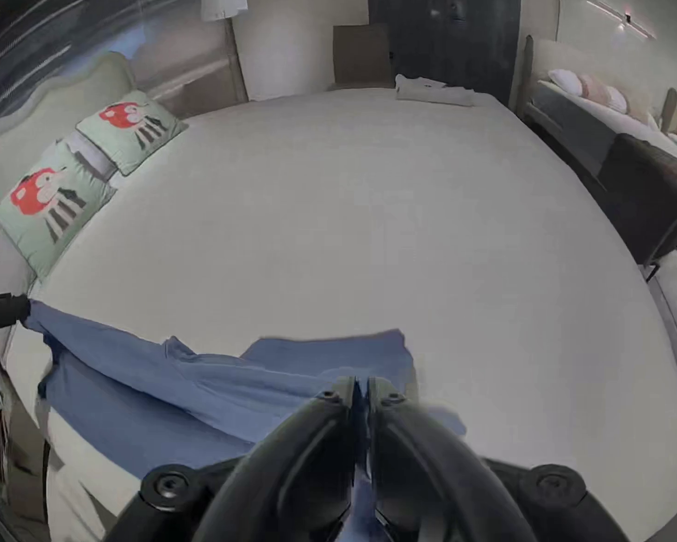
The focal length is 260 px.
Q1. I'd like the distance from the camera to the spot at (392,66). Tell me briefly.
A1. The depth is 1.39 meters.

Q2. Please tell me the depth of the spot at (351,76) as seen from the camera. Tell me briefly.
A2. Looks like 1.46 meters.

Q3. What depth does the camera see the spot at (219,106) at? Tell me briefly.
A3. 2.00 meters from the camera.

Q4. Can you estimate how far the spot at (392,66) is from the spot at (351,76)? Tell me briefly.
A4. Close to 0.29 meters.

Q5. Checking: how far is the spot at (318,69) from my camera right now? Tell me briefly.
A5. 2.07 meters or so.

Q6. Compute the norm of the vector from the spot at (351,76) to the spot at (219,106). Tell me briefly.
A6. 1.34 meters or so.

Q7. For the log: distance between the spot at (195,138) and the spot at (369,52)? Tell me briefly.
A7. Best guess: 1.27 meters.

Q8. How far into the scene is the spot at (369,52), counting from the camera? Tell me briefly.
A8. It's about 1.33 meters away.

